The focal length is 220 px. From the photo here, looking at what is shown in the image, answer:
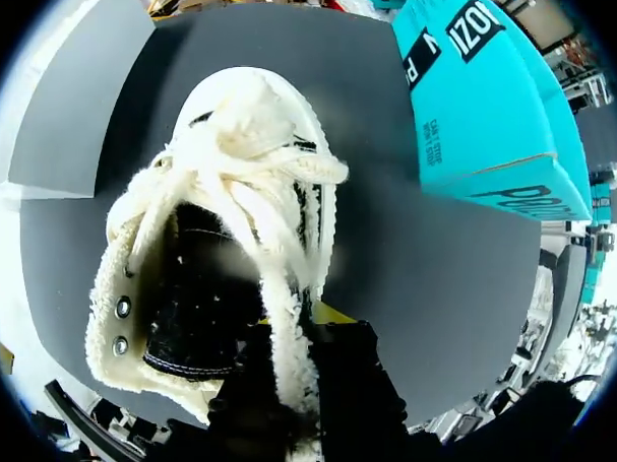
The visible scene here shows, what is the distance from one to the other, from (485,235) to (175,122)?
1.351ft

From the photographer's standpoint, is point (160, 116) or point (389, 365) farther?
point (389, 365)

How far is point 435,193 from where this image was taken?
0.21 meters

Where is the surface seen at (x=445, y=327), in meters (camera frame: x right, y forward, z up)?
(0.183, 0.223, -0.130)

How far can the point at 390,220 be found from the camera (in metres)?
0.20

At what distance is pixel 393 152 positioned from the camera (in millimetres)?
203

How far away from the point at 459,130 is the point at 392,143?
0.259ft

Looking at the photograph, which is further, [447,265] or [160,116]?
[447,265]

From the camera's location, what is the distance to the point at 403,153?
0.672 ft

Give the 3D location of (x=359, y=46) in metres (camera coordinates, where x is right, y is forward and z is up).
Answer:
(0.066, 0.195, 0.239)

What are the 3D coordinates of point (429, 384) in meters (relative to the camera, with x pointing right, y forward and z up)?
(0.184, 0.227, -0.237)

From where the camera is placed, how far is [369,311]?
8.12 inches

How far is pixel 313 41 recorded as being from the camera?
0.19 meters

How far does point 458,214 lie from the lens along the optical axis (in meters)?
0.22

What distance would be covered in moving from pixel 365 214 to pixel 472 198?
0.454ft

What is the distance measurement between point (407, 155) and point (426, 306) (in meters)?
0.17

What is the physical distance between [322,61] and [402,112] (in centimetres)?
11.0

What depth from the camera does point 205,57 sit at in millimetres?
173

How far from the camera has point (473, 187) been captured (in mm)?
155

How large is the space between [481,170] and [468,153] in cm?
2.0

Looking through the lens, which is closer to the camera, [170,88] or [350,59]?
[170,88]
